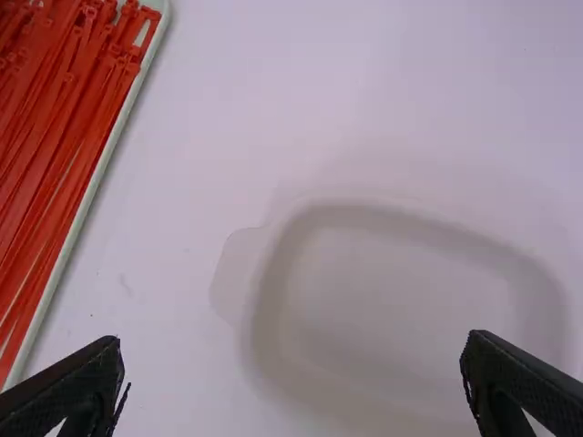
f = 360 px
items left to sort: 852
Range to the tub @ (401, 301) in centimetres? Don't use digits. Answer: Twenty-five centimetres
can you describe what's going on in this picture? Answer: a gripper with two dark fingers is above a white surface. there's a blurry pale container between the fingers, and a light-coloured tray full of red plastic strips that look like zip ties sits at the upper left.
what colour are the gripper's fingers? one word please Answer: black
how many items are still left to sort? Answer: there are 852 items left to sort.
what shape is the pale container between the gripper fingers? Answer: it's roughly rectangular with rounded corners.
